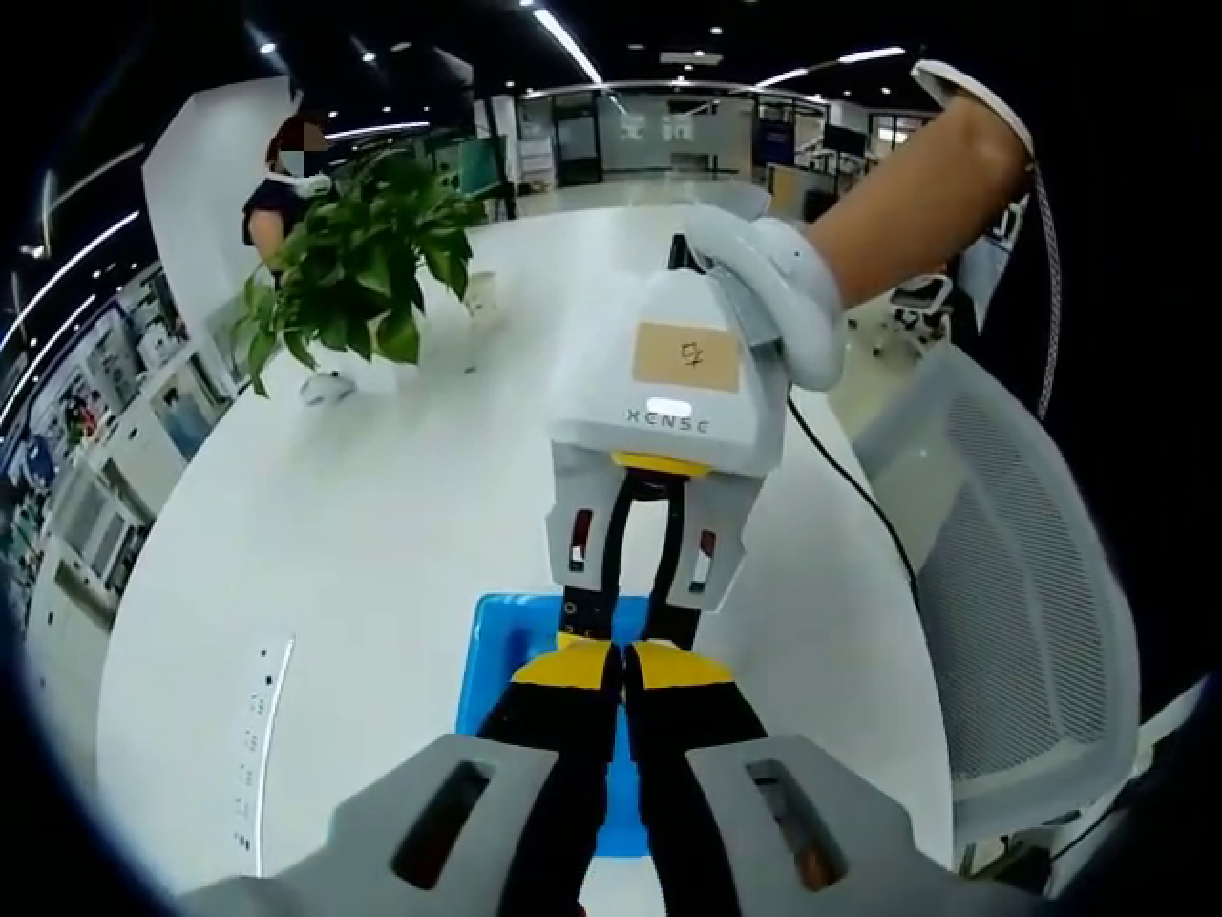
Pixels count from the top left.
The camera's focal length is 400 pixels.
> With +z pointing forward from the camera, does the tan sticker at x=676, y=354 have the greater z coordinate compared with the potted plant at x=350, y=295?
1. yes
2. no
2. no
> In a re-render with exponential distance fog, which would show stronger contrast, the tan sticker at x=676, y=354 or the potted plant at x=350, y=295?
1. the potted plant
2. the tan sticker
2. the tan sticker
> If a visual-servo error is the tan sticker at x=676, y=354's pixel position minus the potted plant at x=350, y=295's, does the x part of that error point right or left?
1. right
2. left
1. right
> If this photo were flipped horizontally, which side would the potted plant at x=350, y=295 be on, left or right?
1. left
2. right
2. right
